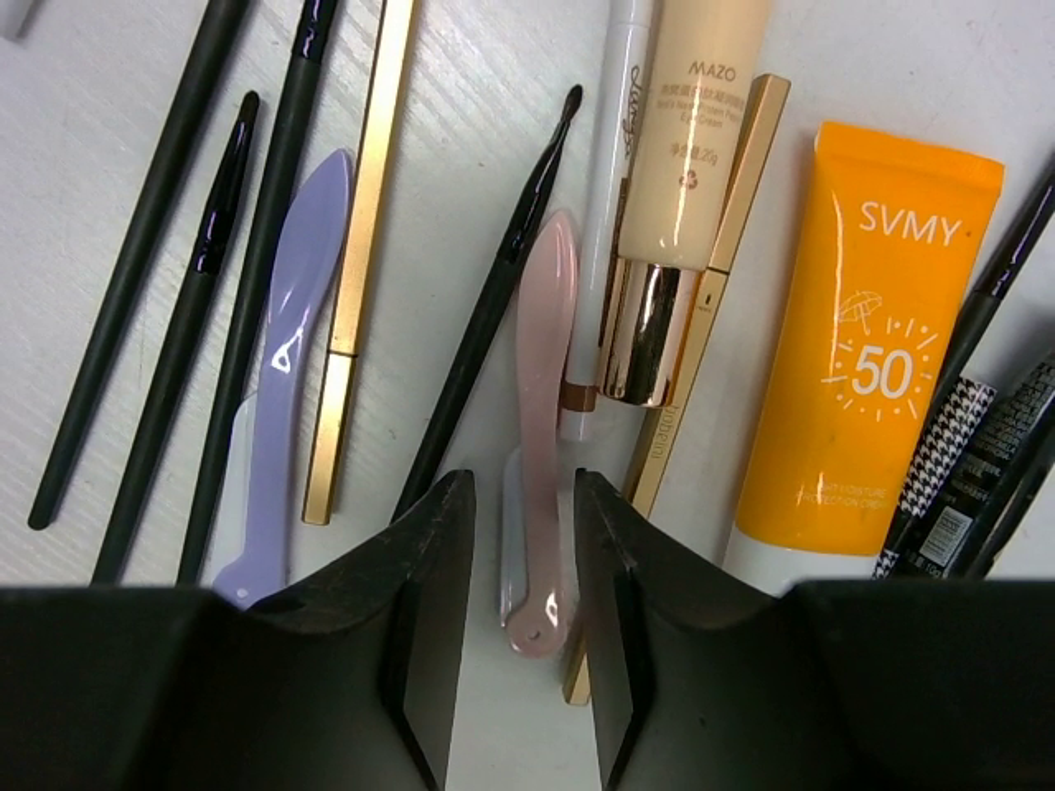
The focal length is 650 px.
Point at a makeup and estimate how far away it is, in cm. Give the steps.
Location: (899, 210)
Edge pixels: (778, 351), (932, 388)
Span in the image = sqrt((932 - 778)**2 + (388 - 351)**2) = 158 px
Physical span ~ 3.3 cm
Distance from the camera = focal length * physical span / span in the image = 650 * 3.3 / 158 = 13.6 cm
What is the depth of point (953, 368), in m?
0.150
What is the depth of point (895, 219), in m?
0.131
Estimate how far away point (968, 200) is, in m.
0.133
